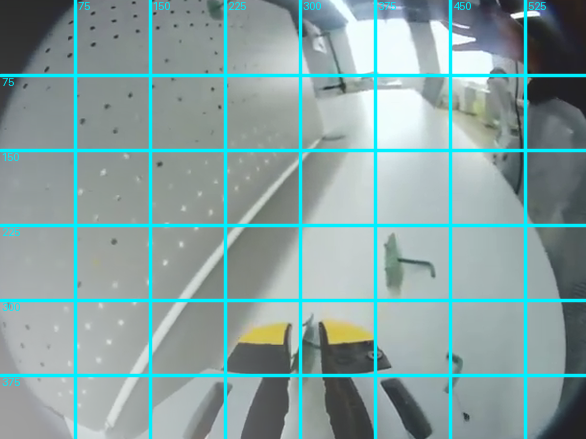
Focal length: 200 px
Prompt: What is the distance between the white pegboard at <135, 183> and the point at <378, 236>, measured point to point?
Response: 9.0 in

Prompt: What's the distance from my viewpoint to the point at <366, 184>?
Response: 10.4 in

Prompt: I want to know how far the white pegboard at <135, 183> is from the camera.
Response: 5.4 in

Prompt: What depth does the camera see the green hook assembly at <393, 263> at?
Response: 6.1 in

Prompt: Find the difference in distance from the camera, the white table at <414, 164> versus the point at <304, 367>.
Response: 6.4 in

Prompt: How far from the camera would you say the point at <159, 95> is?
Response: 5.4 in

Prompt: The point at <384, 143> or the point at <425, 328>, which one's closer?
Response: the point at <425, 328>

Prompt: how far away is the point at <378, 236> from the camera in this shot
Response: 7.3 in

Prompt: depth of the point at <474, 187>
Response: 7.5 in

